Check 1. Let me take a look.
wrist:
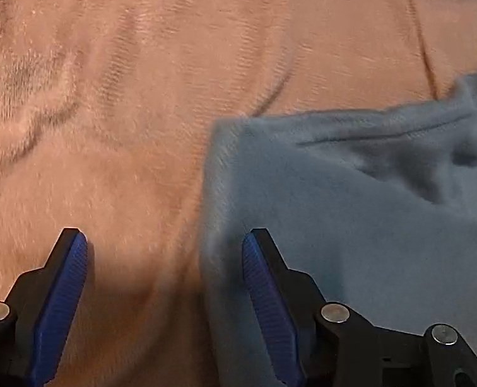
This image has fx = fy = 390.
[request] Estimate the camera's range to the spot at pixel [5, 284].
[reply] 101 millimetres.
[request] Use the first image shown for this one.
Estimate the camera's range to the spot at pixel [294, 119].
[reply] 148 millimetres.
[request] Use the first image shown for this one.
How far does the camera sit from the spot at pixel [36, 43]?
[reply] 115 millimetres.
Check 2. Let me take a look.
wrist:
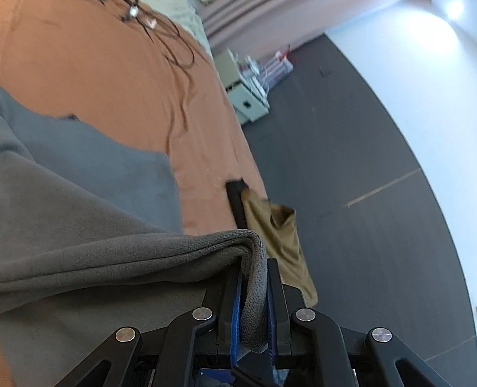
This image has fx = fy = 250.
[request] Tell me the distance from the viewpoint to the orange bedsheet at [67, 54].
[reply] 324 millimetres.
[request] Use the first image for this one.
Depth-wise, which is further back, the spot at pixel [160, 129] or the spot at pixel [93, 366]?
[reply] The spot at pixel [160, 129].
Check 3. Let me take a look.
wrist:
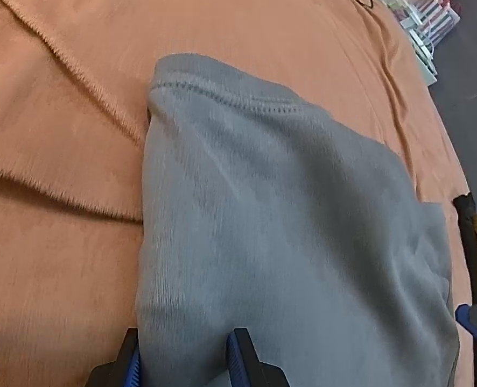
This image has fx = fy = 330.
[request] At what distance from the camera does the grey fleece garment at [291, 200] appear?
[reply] 157 millimetres.
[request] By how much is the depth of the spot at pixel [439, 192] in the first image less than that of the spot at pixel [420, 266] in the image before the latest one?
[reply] 901 millimetres.
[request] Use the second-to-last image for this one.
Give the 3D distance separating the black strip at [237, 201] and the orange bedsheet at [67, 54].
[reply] 503 millimetres.
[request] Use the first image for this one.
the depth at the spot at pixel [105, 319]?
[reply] 111 millimetres.
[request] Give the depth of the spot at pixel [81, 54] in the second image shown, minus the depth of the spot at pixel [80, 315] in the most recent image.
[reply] 259 millimetres.
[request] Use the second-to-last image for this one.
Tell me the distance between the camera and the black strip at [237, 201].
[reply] 593 millimetres.
